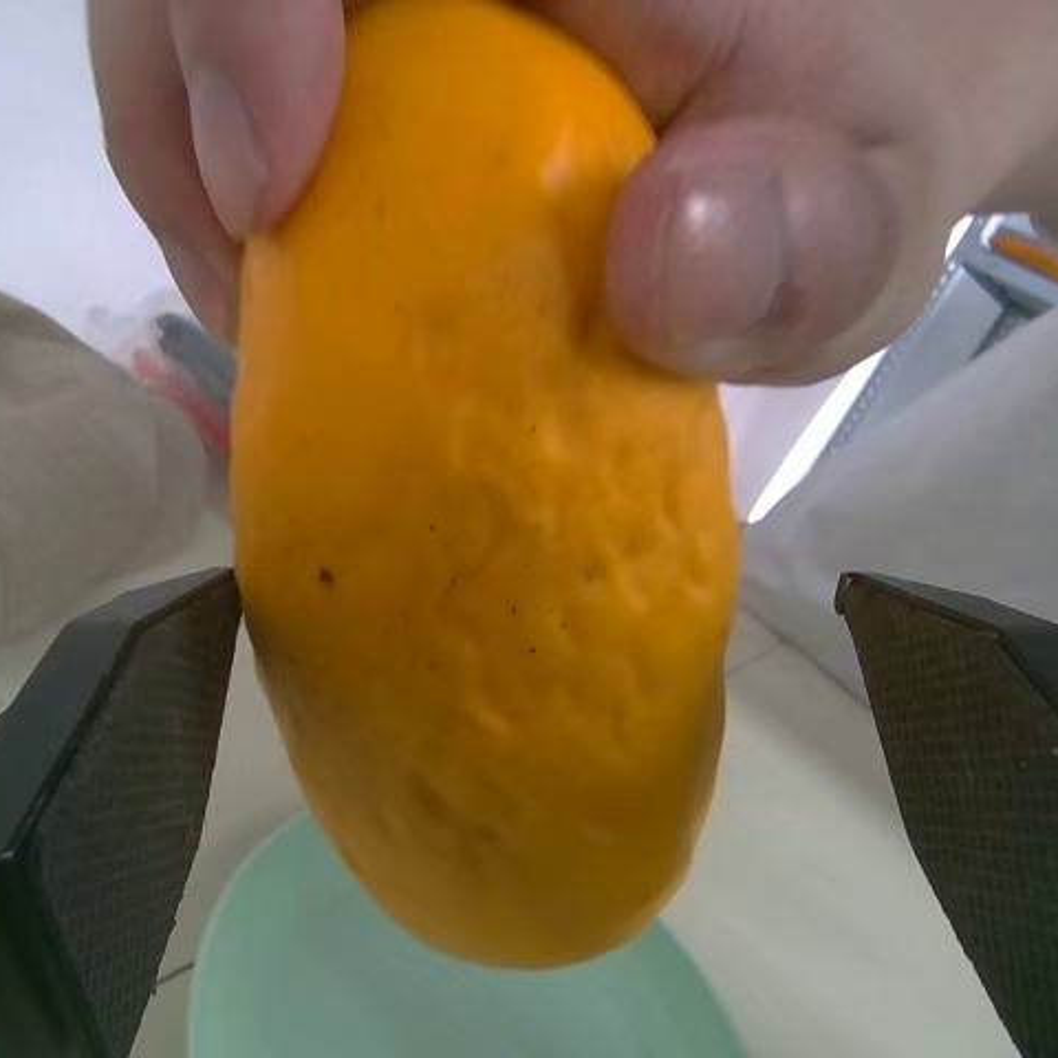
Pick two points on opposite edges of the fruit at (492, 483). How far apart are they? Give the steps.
Real size ≈ 4.8 cm
Endpoints: (232, 483), (728, 483)
Size in pixels = 728 − 232 = 496 px
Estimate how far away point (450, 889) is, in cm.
8.7
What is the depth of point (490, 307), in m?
0.070
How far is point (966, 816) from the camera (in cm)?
7.9
